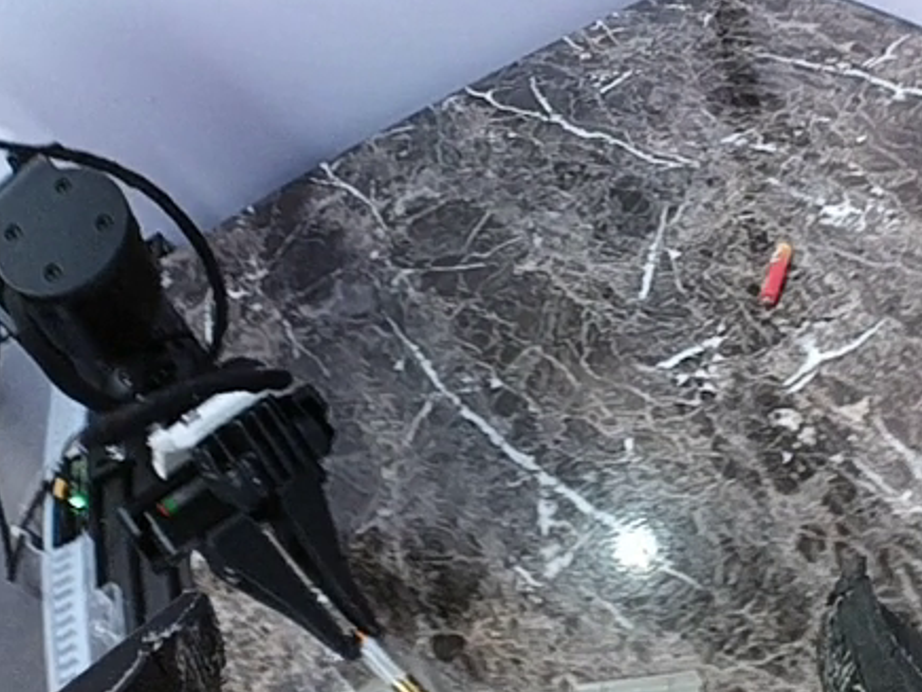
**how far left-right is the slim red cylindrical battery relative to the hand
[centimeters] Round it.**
right by 15

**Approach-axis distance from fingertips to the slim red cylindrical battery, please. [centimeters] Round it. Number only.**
31

